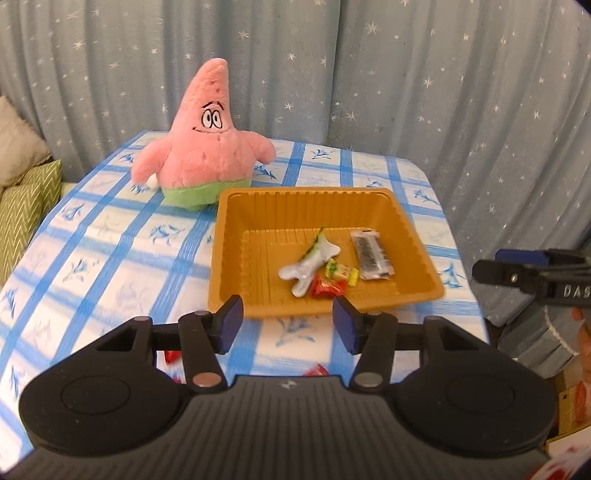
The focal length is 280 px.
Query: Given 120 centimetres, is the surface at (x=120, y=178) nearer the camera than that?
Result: Yes.
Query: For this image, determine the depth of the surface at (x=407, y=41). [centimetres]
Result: 50.6 centimetres.
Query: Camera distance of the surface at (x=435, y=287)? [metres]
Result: 0.297 metres.
